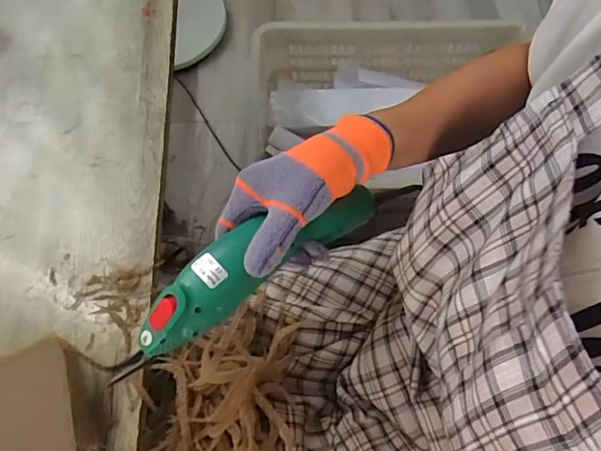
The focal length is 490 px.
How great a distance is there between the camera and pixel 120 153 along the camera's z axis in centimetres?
53.6

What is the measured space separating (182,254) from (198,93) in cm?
44.3

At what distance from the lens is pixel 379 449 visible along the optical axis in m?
0.40

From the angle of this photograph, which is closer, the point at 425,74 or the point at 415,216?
the point at 415,216

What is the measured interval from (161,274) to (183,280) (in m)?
0.72

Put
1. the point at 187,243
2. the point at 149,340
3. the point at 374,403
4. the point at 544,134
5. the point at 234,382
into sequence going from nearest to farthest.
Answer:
the point at 544,134, the point at 149,340, the point at 234,382, the point at 374,403, the point at 187,243

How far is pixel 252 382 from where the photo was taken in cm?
39.5

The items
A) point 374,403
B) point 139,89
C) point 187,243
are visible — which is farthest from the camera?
point 187,243

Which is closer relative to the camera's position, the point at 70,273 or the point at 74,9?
the point at 70,273

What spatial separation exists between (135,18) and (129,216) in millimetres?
275

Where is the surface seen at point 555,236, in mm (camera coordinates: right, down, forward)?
(110, 5, 203)

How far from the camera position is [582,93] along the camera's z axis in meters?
0.23

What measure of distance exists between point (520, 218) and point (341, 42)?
75.6 centimetres

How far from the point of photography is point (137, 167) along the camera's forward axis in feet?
1.72

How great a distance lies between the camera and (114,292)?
0.47m

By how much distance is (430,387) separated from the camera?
1.257 feet

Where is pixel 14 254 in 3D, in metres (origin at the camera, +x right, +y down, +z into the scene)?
(-0.274, 0.028, 0.492)

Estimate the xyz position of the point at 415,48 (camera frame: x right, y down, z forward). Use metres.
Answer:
(0.224, -0.343, 0.930)

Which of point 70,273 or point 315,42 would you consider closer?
point 70,273

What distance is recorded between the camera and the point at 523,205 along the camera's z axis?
0.25m

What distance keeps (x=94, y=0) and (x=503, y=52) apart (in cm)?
48.7

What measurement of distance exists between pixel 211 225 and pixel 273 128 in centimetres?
26.3

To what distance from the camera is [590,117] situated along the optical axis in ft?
0.73
